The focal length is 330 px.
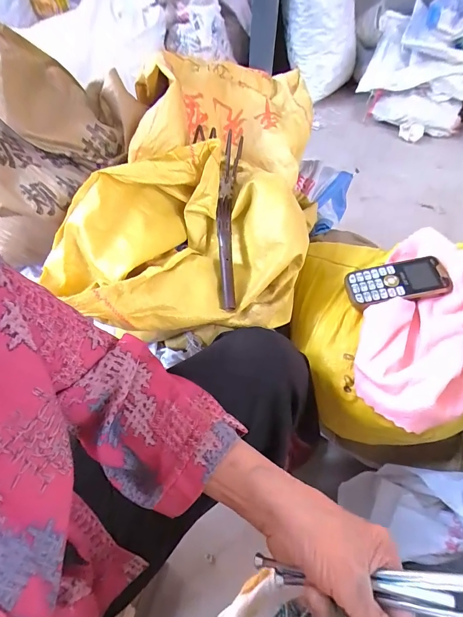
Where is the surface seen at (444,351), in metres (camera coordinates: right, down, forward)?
(0.255, 0.052, 0.394)

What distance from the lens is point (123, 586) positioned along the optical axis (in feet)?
1.122

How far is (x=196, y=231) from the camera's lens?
49.5 cm

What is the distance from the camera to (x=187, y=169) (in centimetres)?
44.7

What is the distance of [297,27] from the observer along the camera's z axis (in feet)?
4.377

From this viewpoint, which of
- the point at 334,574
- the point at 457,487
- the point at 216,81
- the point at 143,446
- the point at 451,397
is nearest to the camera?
the point at 334,574

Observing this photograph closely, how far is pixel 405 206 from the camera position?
1.358 meters

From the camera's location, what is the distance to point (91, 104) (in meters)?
0.567

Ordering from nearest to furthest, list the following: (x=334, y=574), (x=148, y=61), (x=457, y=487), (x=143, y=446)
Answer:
(x=334, y=574)
(x=143, y=446)
(x=457, y=487)
(x=148, y=61)

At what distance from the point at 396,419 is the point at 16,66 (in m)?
0.637

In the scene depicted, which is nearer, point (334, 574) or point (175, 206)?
point (334, 574)

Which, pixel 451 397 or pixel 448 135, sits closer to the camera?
pixel 451 397

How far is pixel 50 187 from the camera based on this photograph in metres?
0.468

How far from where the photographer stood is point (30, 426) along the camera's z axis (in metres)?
0.241

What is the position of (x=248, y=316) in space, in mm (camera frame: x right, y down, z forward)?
(22, 11, 438)

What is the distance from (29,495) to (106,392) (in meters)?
0.096

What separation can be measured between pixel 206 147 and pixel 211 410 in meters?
0.338

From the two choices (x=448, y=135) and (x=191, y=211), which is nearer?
(x=191, y=211)

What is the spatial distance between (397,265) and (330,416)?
22.9 centimetres

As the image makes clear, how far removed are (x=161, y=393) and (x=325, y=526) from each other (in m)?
0.174

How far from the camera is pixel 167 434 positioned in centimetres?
29.6

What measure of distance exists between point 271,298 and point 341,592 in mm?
308

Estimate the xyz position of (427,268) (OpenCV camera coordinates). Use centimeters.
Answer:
(26.6, -5.5, 44.6)
